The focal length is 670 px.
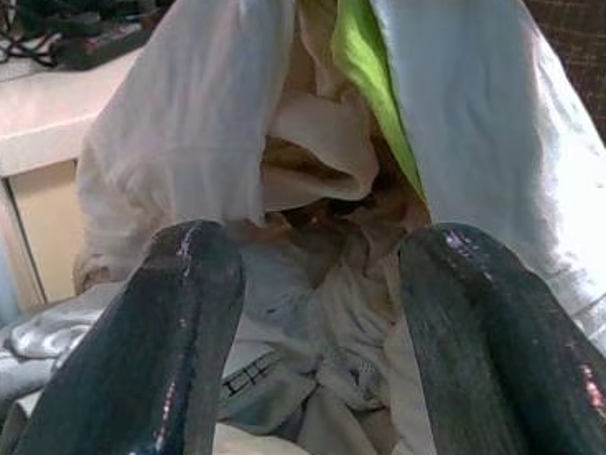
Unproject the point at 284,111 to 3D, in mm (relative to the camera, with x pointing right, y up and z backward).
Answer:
(-11, 63, -362)

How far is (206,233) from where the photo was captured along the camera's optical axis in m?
0.093

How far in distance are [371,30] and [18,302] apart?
251 millimetres

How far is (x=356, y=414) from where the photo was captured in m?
0.352

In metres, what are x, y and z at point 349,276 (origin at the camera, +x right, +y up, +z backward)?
(0.026, -0.027, -0.386)

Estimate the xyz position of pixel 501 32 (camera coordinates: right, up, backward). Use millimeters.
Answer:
(91, 89, -307)

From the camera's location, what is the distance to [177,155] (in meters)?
0.383

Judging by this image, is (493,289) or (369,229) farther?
(369,229)

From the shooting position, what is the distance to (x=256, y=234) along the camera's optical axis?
41.4 cm

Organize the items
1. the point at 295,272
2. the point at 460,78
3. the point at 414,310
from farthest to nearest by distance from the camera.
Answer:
the point at 295,272 > the point at 460,78 > the point at 414,310

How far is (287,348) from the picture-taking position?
1.203ft

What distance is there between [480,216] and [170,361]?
0.260 metres

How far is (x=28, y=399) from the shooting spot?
0.285m

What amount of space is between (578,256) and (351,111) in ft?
0.420

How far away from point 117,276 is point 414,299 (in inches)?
14.33

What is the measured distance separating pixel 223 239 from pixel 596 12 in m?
0.603

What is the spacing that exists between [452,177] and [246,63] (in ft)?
0.398

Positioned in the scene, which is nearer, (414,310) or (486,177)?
(414,310)

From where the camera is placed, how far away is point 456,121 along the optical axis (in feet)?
1.008

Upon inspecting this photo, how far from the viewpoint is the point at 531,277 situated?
8.1 centimetres

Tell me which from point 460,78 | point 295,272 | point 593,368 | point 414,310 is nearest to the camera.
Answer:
point 593,368

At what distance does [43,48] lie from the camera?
767 millimetres
